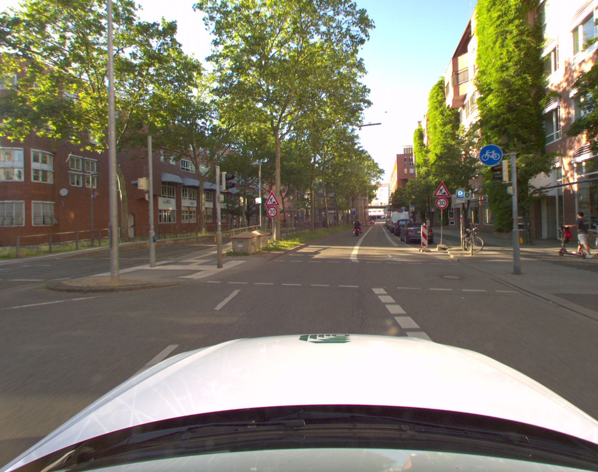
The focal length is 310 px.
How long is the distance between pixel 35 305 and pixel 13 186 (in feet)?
107

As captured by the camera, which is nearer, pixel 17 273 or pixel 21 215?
pixel 17 273

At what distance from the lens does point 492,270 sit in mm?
8827

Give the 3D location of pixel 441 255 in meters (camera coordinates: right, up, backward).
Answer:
(6.19, -0.83, -12.93)

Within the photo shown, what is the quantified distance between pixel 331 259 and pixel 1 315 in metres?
8.97

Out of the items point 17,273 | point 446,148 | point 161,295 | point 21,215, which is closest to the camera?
point 161,295

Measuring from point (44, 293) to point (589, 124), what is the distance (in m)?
15.2

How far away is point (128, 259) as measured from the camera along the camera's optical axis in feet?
47.0

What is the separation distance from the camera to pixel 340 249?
16079 mm

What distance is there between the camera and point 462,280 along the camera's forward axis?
760 cm

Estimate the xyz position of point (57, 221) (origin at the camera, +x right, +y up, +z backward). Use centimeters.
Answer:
(-2425, 151, -3305)

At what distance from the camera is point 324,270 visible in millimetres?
9480

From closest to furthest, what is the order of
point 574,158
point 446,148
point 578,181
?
1. point 578,181
2. point 574,158
3. point 446,148

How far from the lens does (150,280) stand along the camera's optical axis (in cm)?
823

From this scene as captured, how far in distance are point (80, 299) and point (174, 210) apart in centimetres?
4686

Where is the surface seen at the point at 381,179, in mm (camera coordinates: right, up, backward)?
(21116, 14083, -75471)

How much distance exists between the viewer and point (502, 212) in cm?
2042

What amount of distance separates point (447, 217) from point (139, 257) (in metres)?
36.5

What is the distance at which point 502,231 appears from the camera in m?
21.5

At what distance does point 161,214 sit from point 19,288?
42.5 meters

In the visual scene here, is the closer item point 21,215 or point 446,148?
point 446,148

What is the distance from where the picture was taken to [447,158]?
2593cm
